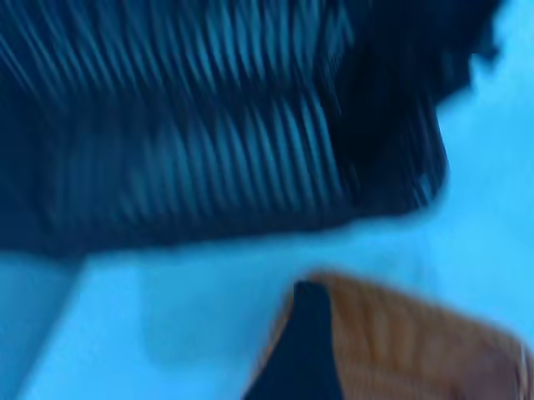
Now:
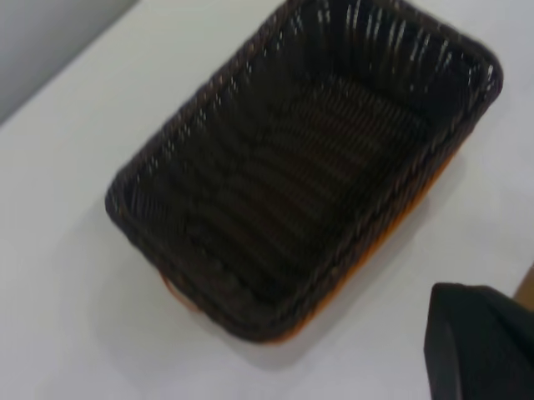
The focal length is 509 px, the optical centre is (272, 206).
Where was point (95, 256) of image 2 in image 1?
out of view
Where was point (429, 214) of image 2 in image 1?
out of view
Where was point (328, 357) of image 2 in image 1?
out of view
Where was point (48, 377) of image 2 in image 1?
out of view
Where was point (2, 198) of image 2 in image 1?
out of view
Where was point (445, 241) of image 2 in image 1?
out of view
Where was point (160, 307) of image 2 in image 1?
out of view
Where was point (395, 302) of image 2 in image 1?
out of view
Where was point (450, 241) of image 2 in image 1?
out of view
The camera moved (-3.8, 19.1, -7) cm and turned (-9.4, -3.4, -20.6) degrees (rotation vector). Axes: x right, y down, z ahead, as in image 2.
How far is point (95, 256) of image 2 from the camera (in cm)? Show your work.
In image 1: out of view, so can't triangulate
Depth ≈ 52.6 cm
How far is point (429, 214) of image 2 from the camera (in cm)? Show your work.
In image 1: out of view, so can't triangulate
Depth ≈ 48.5 cm
